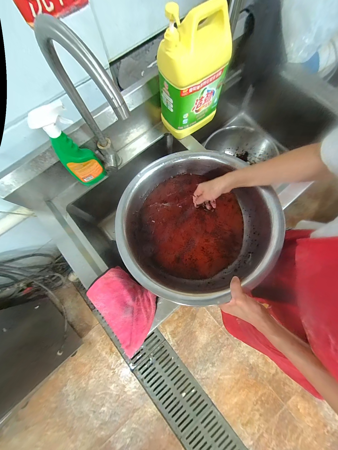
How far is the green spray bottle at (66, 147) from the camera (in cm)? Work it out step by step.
Edges: (40, 106), (93, 185)
Physical size ≈ 27.8 cm
Size in the image = √((93 − 40)² + (185 − 106)²) = 95 px
Focal length ≈ 160 px
Distance from the camera = focal length × physical size ÷ size in the image = 160 × 27.8 ÷ 95 = 46.8 cm
